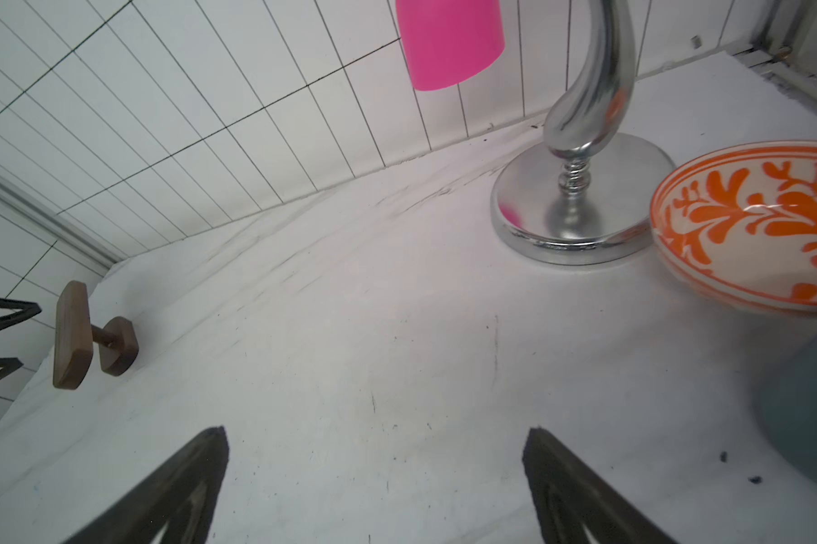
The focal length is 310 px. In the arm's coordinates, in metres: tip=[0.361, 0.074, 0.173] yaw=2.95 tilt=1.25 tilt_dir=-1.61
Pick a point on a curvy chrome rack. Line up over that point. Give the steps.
Curvy chrome rack: pixel (578, 206)
Going straight down, the gripper lands at: (474, 517)
Gap right in the image ≈ 0.139 m
Gap up in the image ≈ 0.197 m
Image right, in the arm's axes = (cos(yaw), sin(yaw)) = (cos(2.95), sin(2.95)) = (-0.982, 0.190)
Image up, in the arm's axes = (-sin(yaw), cos(yaw)) = (-0.190, -0.982)
Move = gap right × image right + gap up × image up = 0.139 × (-0.982, 0.190) + 0.197 × (-0.190, -0.982) = (-0.174, -0.167) m
Target = tip + move = (0.361, 0.074) + (-0.174, -0.167) = (0.187, -0.093) m
Distance to move = √((-0.174)² + (-0.167)²) = 0.241 m
Lined up before moving (within 0.02 m)? 0.241 ≥ 0.02, so no
